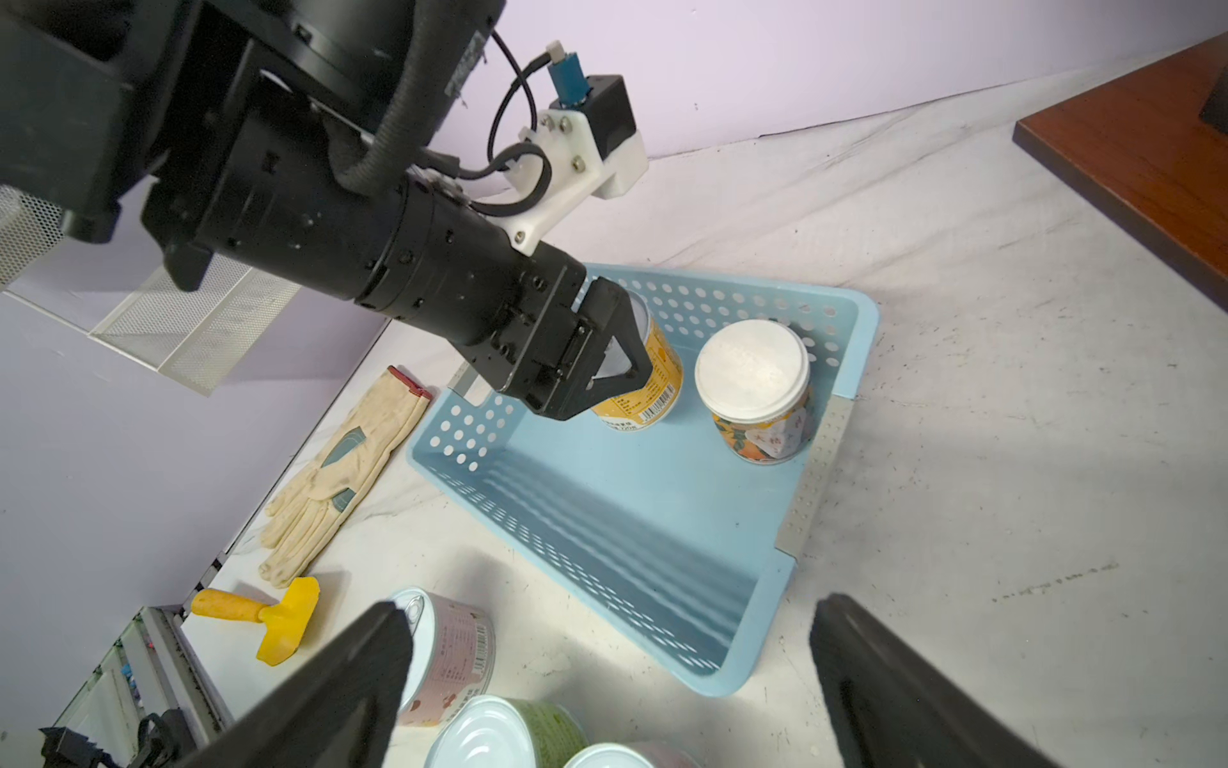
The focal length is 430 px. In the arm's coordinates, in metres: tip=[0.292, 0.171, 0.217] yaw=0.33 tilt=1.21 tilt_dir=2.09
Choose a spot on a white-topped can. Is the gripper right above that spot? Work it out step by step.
White-topped can: pixel (754, 372)
Going straight down, the gripper lands at: (734, 691)
Gap right in the picture ≈ 0.038 m
Gap up in the picture ≈ 0.145 m
Picture right, in the arm's axes = (cos(yaw), sin(yaw)) = (cos(0.33), sin(0.33)) = (0.946, 0.324)
Picture up, in the arm's axes = (-sin(yaw), cos(yaw)) = (-0.324, 0.946)
Move = gap right * picture right + gap up * picture up = 0.038 * (0.946, 0.324) + 0.145 * (-0.324, 0.946) = (-0.011, 0.149) m
Goal = tip + move = (0.292, 0.171) + (-0.011, 0.149) = (0.281, 0.320) m
Length of the move = sqrt((-0.011)^2 + 0.149^2) = 0.149 m
Lined up (within 0.02 m)? 0.149 >= 0.02, so no
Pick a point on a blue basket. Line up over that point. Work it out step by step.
Blue basket: pixel (857, 332)
Going straight down, the gripper lands at: (734, 691)
Gap right in the picture ≈ 0.094 m
Gap up in the picture ≈ 0.145 m
Picture right, in the arm's axes = (cos(yaw), sin(yaw)) = (cos(0.33), sin(0.33)) = (0.946, 0.324)
Picture up, in the arm's axes = (-sin(yaw), cos(yaw)) = (-0.324, 0.946)
Move = gap right * picture right + gap up * picture up = 0.094 * (0.946, 0.324) + 0.145 * (-0.324, 0.946) = (0.042, 0.168) m
Goal = tip + move = (0.292, 0.171) + (0.042, 0.168) = (0.334, 0.339) m
Length of the move = sqrt(0.042^2 + 0.168^2) = 0.173 m
Already lined up (within 0.02 m)? 0.173 >= 0.02, so no
